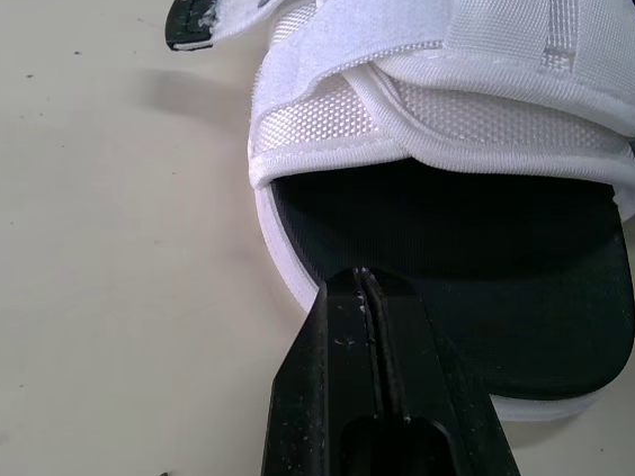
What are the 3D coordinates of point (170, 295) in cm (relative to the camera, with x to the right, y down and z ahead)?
(-3.6, 1.4, 10.8)

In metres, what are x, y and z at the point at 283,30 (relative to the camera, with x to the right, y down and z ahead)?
(-0.009, -0.057, 0.121)

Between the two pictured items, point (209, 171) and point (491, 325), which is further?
point (209, 171)

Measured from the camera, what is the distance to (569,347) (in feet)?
0.32

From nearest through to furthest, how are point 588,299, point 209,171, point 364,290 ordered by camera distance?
point 364,290 < point 588,299 < point 209,171

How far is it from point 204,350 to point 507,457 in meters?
0.07

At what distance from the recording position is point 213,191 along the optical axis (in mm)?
126

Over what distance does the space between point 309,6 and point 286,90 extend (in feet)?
0.11

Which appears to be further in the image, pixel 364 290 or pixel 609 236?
pixel 609 236

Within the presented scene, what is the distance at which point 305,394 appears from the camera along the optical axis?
0.06 meters

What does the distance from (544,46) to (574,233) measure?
1.86 inches

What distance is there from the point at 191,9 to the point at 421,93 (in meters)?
0.09

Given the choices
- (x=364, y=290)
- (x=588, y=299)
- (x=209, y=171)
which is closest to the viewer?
(x=364, y=290)

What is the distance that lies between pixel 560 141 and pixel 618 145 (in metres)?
0.02

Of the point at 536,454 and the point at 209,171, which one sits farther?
the point at 209,171

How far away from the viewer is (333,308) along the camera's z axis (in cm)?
7.1

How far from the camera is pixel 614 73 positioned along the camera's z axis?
8.9 centimetres

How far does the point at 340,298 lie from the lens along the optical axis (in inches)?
2.93

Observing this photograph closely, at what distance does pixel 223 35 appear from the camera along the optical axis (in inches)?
5.07

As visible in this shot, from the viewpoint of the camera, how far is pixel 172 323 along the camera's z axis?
10.4 centimetres

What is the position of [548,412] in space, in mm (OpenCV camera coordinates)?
(52, 39, 96)

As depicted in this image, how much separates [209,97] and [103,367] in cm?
9.2

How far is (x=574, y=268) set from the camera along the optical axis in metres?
0.10
